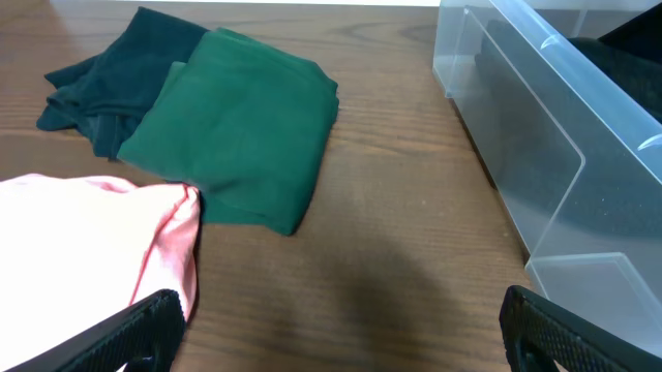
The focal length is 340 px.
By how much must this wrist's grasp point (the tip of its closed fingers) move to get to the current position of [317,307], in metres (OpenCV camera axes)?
(-0.010, 0.045, 0.124)

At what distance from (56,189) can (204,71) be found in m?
0.130

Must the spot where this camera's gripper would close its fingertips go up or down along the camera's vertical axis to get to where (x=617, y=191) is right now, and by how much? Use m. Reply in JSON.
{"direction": "up", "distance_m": 0.032}

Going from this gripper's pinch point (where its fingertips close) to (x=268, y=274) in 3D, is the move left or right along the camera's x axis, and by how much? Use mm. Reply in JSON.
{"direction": "left", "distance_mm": 45}

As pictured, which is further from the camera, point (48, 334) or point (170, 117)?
point (170, 117)

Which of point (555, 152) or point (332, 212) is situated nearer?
point (555, 152)

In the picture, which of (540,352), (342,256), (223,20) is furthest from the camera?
(223,20)

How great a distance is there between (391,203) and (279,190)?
0.302 ft

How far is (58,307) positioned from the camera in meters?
0.173

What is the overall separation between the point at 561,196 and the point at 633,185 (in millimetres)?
54

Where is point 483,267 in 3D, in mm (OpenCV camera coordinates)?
(106, 57, 236)

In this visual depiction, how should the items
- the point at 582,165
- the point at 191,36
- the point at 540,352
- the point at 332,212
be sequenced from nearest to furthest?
the point at 540,352 → the point at 582,165 → the point at 332,212 → the point at 191,36

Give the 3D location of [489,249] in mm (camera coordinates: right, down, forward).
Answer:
(115, 46, 246)

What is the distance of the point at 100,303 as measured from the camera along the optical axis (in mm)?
176

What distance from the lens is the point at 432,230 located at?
25.7 cm

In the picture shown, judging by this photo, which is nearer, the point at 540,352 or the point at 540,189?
the point at 540,352

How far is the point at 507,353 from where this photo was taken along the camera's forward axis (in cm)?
9.2

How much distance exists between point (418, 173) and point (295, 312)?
0.158 m

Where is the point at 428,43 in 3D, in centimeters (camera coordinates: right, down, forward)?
(12.8, -19.3, 45.2)

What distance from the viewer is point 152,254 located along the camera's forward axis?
0.199m

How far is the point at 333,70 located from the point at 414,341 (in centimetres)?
31.6

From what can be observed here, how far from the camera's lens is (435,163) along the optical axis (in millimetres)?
303

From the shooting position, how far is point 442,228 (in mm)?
258

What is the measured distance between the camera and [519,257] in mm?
241

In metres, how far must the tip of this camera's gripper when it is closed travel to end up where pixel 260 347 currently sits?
0.133

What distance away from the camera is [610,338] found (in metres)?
0.064

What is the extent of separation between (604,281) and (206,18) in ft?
1.880
